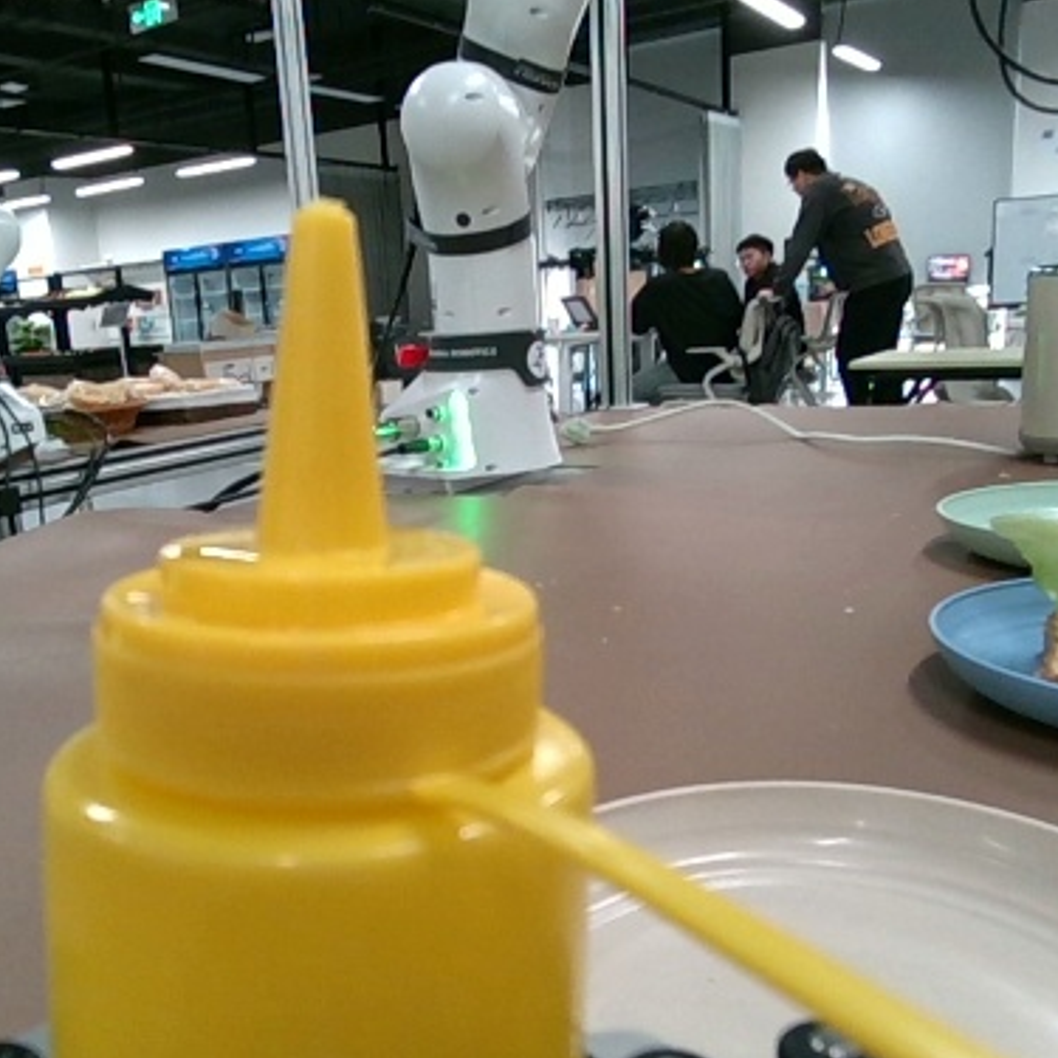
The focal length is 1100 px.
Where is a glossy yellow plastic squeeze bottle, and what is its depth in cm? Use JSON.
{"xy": [317, 1048], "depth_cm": 8.3}
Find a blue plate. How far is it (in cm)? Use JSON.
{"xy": [988, 627], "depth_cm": 51.1}
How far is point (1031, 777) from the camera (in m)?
0.391
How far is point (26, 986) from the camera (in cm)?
31.0
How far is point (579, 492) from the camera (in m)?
1.035
